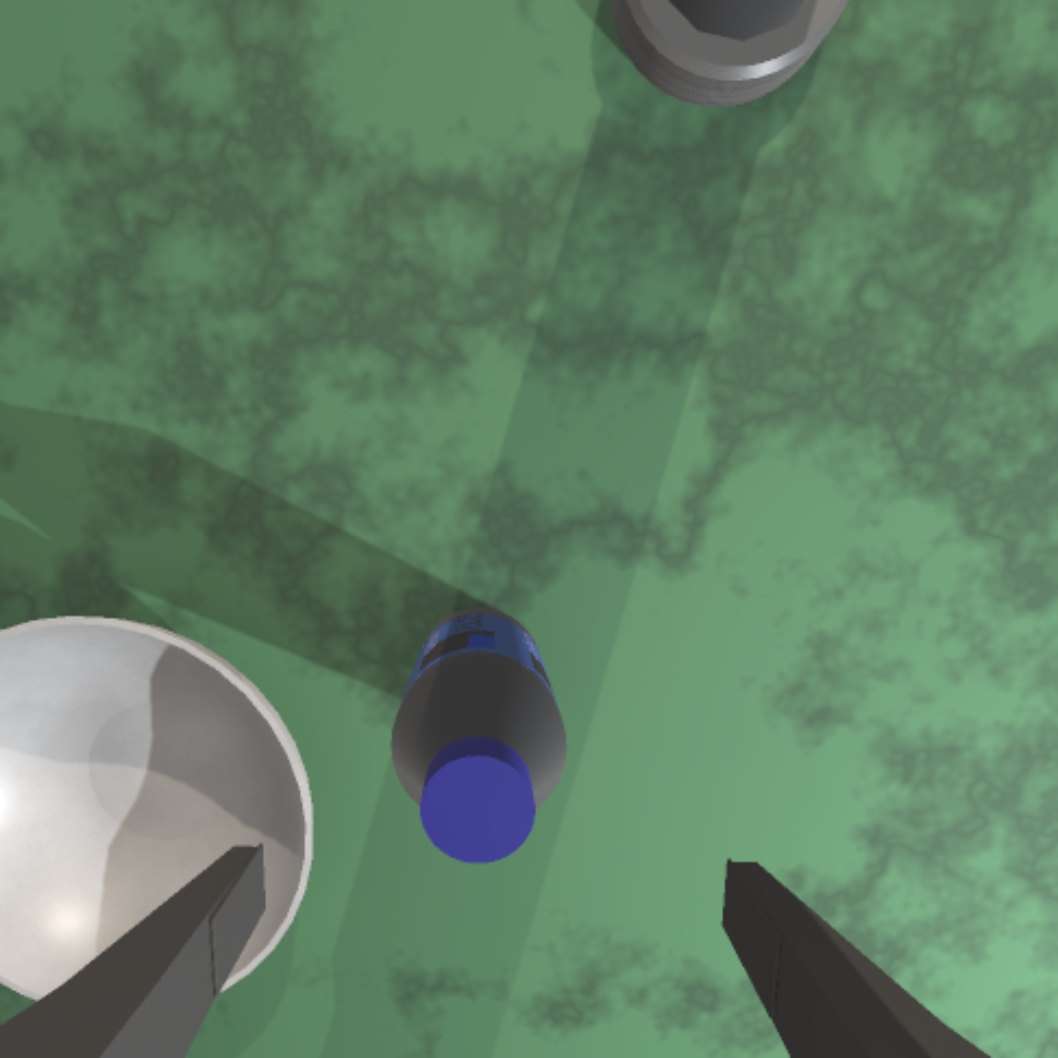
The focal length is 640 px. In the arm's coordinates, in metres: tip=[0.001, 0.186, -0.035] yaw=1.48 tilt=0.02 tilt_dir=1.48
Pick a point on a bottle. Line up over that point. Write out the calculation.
Bottle: at (480, 734)
Where the gripper would land: (489, 808)
Error right in the image ~ -0.002 m
Error up in the image ~ 0.013 m
Image right, in the arm's axes = (cos(yaw), sin(yaw)) = (cos(1.48), sin(1.48)) = (0.091, 0.996)
Image up, in the arm's axes = (-sin(yaw), cos(yaw)) = (-0.996, 0.091)
Move = error right * image right + error up * image up = -0.002 * (0.091, 0.996) + 0.013 * (-0.996, 0.091) = (-0.013, -0.001) m
New position = tip + move = (0.001, 0.186) + (-0.013, -0.001) = (-0.012, 0.185) m
Distance to move = sqrt((-0.013)**2 + (-0.001)**2) = 0.013 m
Lined up already (within 0.02 m)? 0.013 < 0.02, so yes
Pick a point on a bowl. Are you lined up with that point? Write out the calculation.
Bowl: at (88, 793)
Where the gripper would land: (489, 808)
Error right in the image ~ -0.191 m
Error up in the image ~ -0.065 m, ignoring height (the point only appears above the landing spot because of the viewpoint)
Image right, in the arm's axes = (cos(yaw), sin(yaw)) = (cos(1.48), sin(1.48)) = (0.091, 0.996)
Image up, in the arm's axes = (-sin(yaw), cos(yaw)) = (-0.996, 0.091)
Move = error right * image right + error up * image up = -0.191 * (0.091, 0.996) + (-0.065) * (-0.996, 0.091) = (0.047, -0.196) m
New position = tip + move = (0.001, 0.186) + (0.047, -0.196) = (0.048, -0.010) m
Distance to move = sqrt(0.047**2 + (-0.196)**2) = 0.202 m
Lined up (within 0.02 m)? 0.202 >= 0.02, so no
